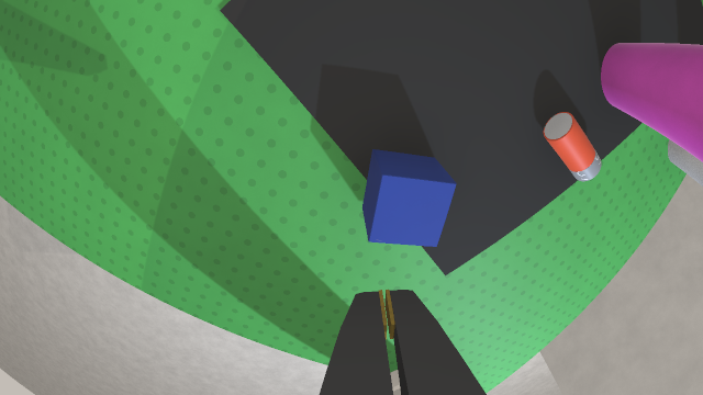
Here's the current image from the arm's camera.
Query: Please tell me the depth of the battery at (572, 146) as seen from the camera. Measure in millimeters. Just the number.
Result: 176
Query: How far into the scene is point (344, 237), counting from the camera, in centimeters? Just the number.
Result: 23.0
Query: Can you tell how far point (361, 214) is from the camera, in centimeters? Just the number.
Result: 22.2
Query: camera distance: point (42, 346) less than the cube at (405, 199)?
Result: No
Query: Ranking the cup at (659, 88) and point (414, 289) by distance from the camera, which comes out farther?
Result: point (414, 289)
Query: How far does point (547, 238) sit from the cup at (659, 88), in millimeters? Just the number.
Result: 162
